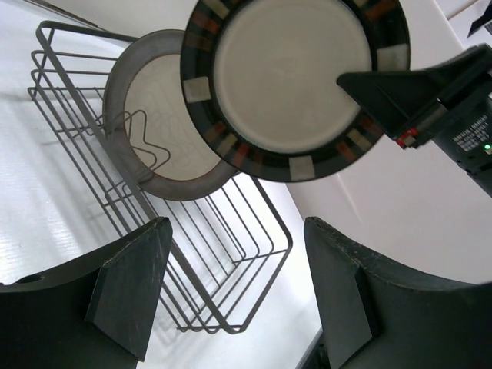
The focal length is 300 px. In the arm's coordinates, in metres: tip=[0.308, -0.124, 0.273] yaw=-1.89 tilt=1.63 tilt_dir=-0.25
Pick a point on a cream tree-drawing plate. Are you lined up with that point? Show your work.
Cream tree-drawing plate: pixel (163, 151)
Where the gripper would land if it went straight down: (28, 340)
Gap right in the picture ≈ 0.037 m
Gap up in the picture ≈ 0.245 m
Picture right, in the arm's axes = (cos(yaw), sin(yaw)) = (cos(-1.89), sin(-1.89)) = (-0.314, -0.949)
Picture up, in the arm's axes = (-sin(yaw), cos(yaw)) = (0.949, -0.314)
Move = gap right * picture right + gap up * picture up = 0.037 * (-0.314, -0.949) + 0.245 * (0.949, -0.314) = (0.221, -0.112) m
Goal = tip + move = (0.308, -0.124) + (0.221, -0.112) = (0.529, -0.236) m
Distance to move = sqrt(0.221^2 + (-0.112)^2) = 0.248 m
Lined up (within 0.02 m)? 0.248 >= 0.02, so no
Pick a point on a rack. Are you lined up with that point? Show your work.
Rack: pixel (233, 245)
Where the gripper would land if it went straight down: (28, 340)
Gap right in the picture ≈ 0.264 m
Gap up in the picture ≈ 0.234 m
Picture right, in the arm's axes = (cos(yaw), sin(yaw)) = (cos(-1.89), sin(-1.89)) = (-0.314, -0.949)
Picture up, in the arm's axes = (-sin(yaw), cos(yaw)) = (0.949, -0.314)
Move = gap right * picture right + gap up * picture up = 0.264 * (-0.314, -0.949) + 0.234 * (0.949, -0.314) = (0.139, -0.324) m
Goal = tip + move = (0.308, -0.124) + (0.139, -0.324) = (0.447, -0.448) m
Distance to move = sqrt(0.139^2 + (-0.324)^2) = 0.353 m
Lined up (within 0.02 m)? 0.353 >= 0.02, so no
